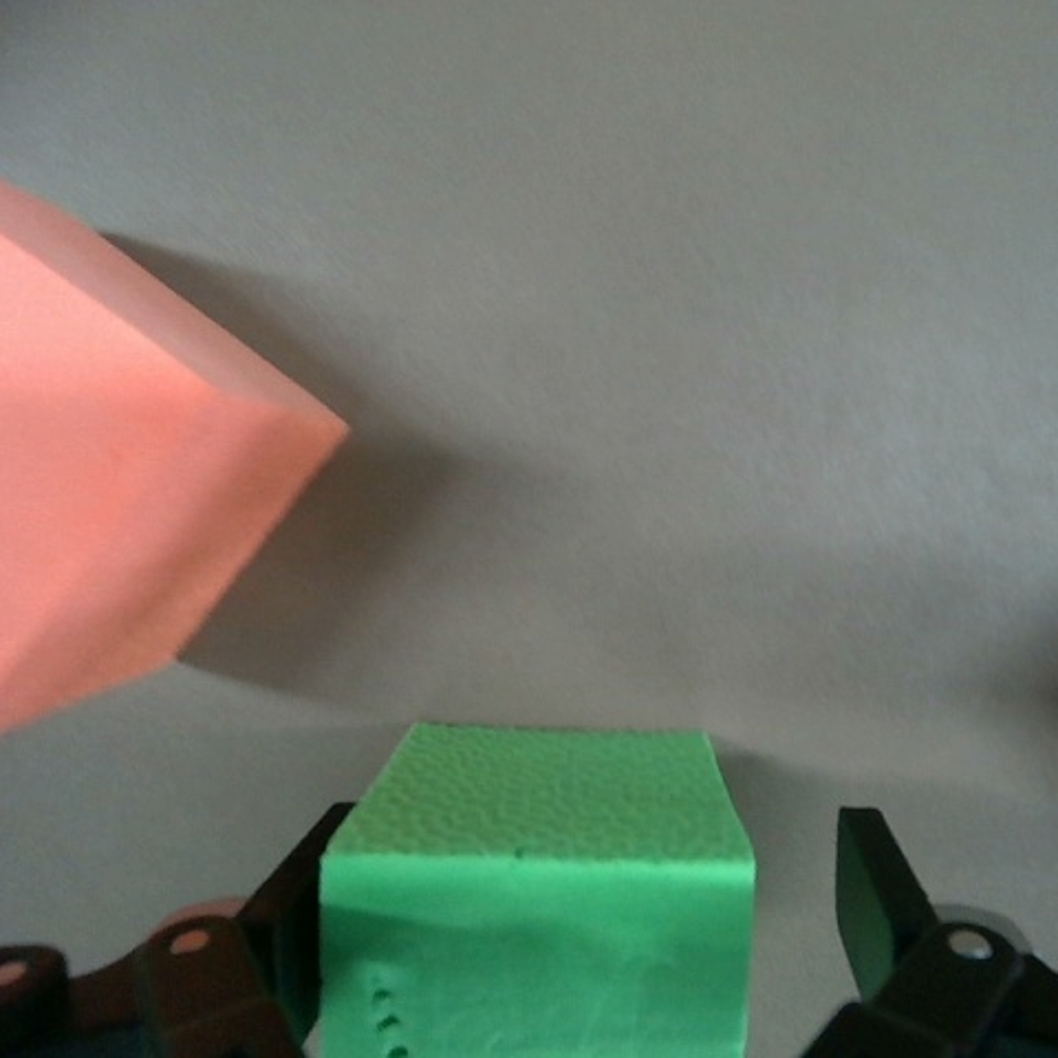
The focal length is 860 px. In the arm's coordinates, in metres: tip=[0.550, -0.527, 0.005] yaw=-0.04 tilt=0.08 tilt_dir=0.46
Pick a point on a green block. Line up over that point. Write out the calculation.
Green block: pixel (538, 909)
Spot straight below the gripper: (605, 861)
Error right in the picture ≈ -0.009 m
Error up in the picture ≈ 0.015 m (measured in the arm's xy plane; from this camera angle, the point appears below the landing spot)
Picture right, in the arm's axes = (cos(yaw), sin(yaw)) = (cos(-0.04), sin(-0.04)) = (0.999, -0.040)
Picture up, in the arm's axes = (-sin(yaw), cos(yaw)) = (0.040, 0.999)
Move = error right * picture right + error up * picture up = -0.009 * (0.999, -0.040) + 0.015 * (0.040, 0.999) = (-0.008, 0.015) m
New position = tip + move = (0.550, -0.527) + (-0.008, 0.015) = (0.542, -0.512) m
Distance to move = sqrt((-0.008)^2 + 0.015^2) = 0.017 m
Lined up to begin with (within 0.02 m)? 0.017 < 0.02, so yes
